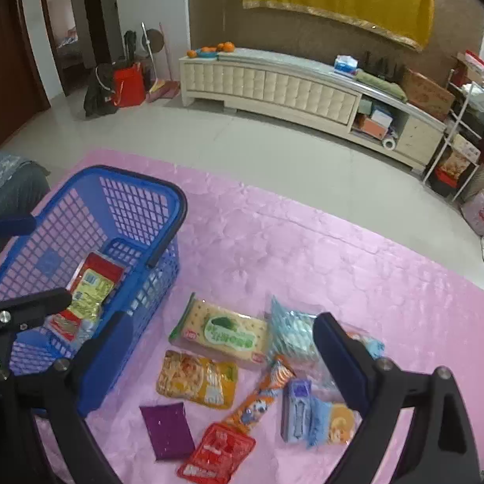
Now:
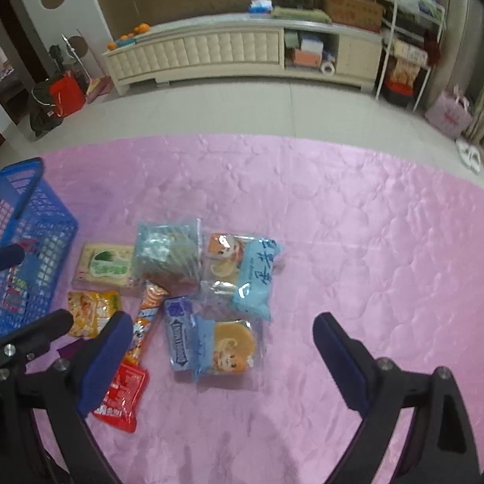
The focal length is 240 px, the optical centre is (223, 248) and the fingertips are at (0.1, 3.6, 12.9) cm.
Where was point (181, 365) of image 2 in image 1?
[297, 438]
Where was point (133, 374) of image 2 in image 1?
[242, 443]
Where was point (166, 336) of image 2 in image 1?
[283, 411]
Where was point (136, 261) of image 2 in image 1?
[277, 344]
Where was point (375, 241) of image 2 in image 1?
[404, 338]
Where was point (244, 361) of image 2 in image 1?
[348, 435]
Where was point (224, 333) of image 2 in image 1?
[337, 414]
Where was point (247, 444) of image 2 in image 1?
out of view
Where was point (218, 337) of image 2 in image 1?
[333, 416]
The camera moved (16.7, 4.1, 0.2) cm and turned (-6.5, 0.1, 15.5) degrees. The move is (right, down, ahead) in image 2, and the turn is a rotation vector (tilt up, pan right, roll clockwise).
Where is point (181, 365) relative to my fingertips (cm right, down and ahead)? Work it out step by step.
Same point in image 1: (297, 438)
Lens distortion: too large to triangulate
Depth ~ 20.6 cm
Right of the camera ~ -4.0 cm
Down from the camera ~ 11.1 cm
From the fingertips = (right, down, depth) - fingertips = (-4.0, 11.1, 20.6) - (0.1, 3.6, 12.9) = (-4.1, 7.5, 7.7) cm
Between the fingers? no
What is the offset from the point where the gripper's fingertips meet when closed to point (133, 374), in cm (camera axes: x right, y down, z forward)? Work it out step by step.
Same point in image 1: (242, 443)
Lens distortion: too large to triangulate
Depth ~ 21.5 cm
Right of the camera ~ -9.5 cm
Down from the camera ~ 13.3 cm
From the fingertips = (right, down, depth) - fingertips = (-9.5, 13.3, 21.5) - (0.1, 3.6, 12.9) = (-9.6, 9.7, 8.6) cm
Between the fingers? no
